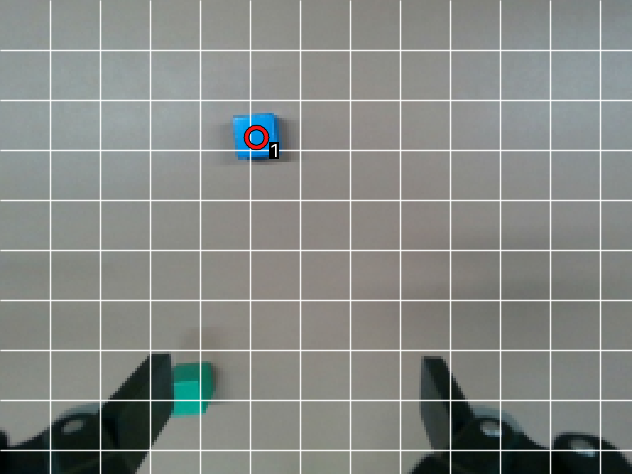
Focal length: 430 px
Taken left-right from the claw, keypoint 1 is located 7 cm left.
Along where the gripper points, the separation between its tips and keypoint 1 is 36 cm.
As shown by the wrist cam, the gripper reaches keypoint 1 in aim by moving up.
